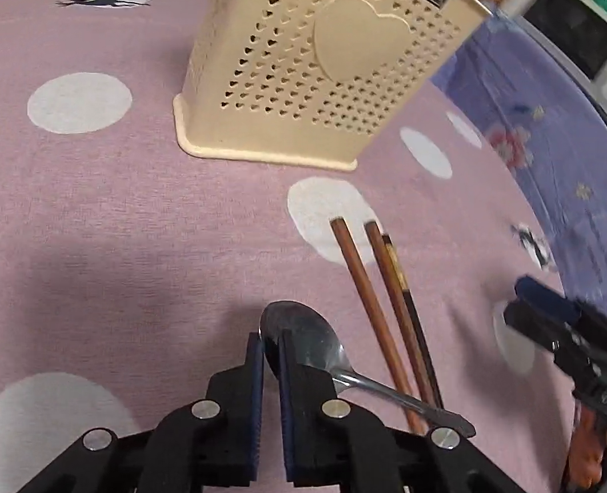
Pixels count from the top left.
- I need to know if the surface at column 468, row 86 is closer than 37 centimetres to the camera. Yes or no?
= No
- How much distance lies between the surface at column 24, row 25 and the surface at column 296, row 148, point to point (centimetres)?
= 27
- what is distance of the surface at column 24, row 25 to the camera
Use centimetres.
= 19
